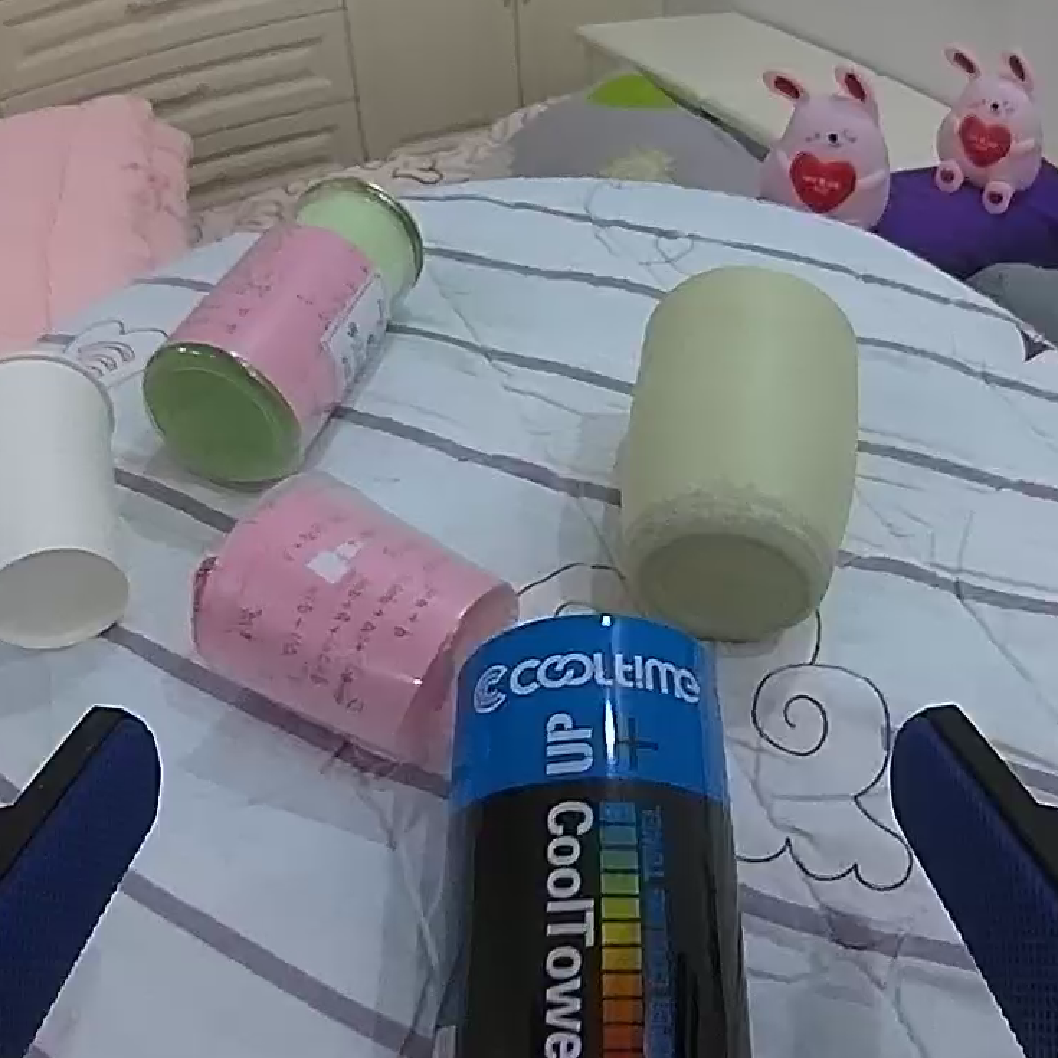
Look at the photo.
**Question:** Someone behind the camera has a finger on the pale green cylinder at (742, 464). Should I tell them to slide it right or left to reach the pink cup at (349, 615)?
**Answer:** left

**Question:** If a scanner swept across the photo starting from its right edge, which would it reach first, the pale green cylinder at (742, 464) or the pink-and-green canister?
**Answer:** the pale green cylinder

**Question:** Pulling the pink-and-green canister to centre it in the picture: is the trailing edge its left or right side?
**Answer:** left

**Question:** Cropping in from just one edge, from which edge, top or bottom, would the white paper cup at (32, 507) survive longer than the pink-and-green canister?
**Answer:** top

